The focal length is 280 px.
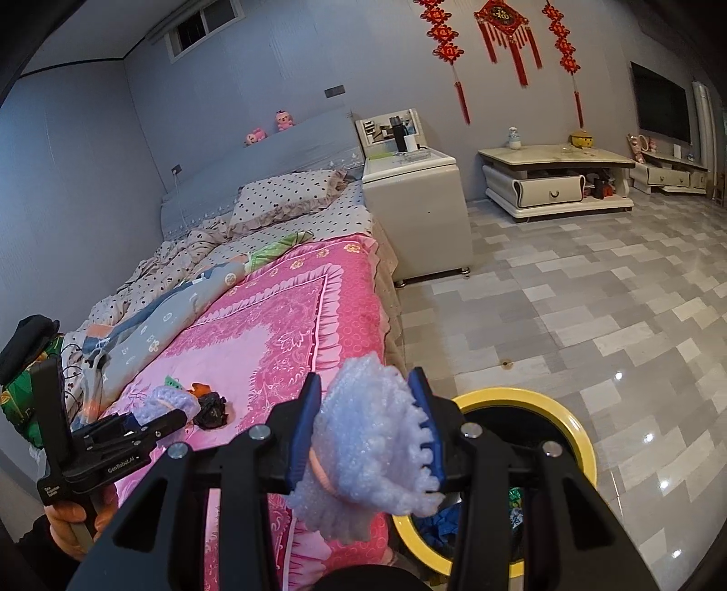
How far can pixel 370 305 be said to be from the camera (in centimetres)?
58.1

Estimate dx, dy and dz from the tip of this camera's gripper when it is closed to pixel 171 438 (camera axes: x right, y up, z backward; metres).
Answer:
(-0.179, -0.082, -0.066)

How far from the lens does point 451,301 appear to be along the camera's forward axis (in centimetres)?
126.4

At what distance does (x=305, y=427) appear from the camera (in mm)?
88

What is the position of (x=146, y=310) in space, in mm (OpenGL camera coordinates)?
(-960, 0, -964)

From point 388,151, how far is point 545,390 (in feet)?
5.816

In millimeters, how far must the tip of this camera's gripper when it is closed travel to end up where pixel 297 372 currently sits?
345

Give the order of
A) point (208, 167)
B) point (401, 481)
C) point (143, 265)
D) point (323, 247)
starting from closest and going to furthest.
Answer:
1. point (401, 481)
2. point (323, 247)
3. point (143, 265)
4. point (208, 167)

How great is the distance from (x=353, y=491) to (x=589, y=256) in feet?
5.717

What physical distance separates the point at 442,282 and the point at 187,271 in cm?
149.4

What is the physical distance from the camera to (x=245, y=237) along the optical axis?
1.621m

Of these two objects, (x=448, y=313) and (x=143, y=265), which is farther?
(x=143, y=265)

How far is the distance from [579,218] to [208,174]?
10.020 feet

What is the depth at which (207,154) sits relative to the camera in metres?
2.026

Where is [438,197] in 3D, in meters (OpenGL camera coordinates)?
(0.342, 0.512, -1.167)

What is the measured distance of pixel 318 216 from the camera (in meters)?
1.426

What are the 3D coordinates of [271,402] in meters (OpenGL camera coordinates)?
(-0.146, -0.147, -0.411)

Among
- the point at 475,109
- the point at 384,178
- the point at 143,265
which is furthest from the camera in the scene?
the point at 475,109

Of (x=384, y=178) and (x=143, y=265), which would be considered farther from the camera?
(x=143, y=265)

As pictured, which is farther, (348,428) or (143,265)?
(143,265)

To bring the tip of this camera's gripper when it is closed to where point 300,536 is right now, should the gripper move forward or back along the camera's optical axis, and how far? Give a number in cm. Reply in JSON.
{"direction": "forward", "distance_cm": 9.0}

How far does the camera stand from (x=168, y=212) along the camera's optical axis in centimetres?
209.8

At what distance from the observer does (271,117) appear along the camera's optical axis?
186.2 cm

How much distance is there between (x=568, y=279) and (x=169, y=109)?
3.484 m

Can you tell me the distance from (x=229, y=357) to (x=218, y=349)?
7.3cm

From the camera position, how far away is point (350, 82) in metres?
1.679

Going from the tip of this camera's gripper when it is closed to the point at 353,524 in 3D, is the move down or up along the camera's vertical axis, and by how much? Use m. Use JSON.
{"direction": "down", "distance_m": 0.045}
